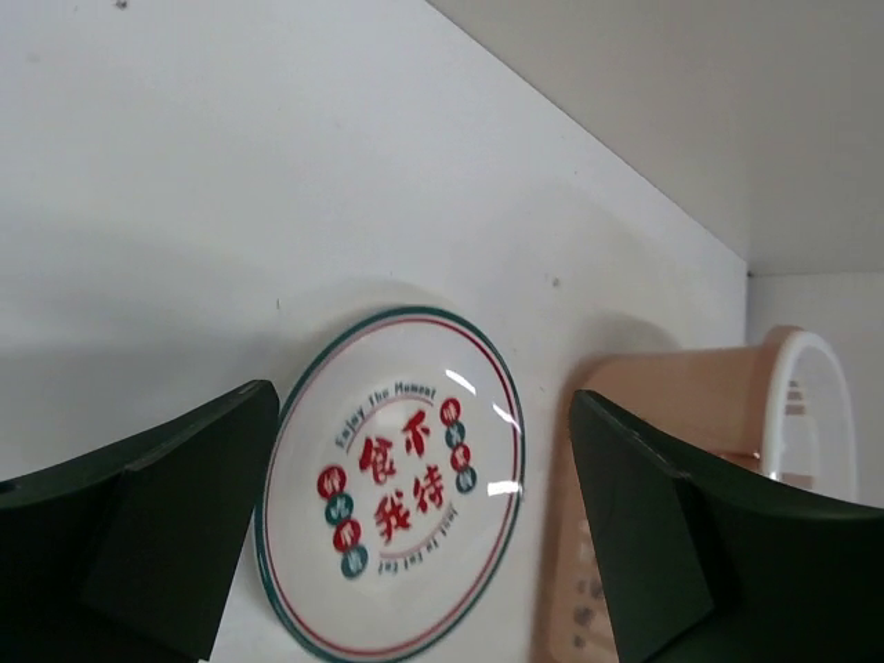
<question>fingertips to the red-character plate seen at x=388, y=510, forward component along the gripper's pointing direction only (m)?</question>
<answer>0.041 meters</answer>
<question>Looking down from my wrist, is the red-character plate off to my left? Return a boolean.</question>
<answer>True</answer>
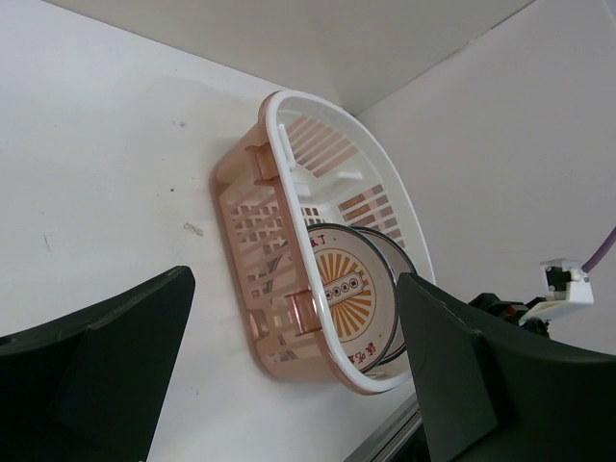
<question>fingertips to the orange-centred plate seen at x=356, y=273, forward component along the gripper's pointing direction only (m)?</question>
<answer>0.182 meters</answer>
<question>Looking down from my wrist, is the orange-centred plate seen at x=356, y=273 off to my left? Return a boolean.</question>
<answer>False</answer>
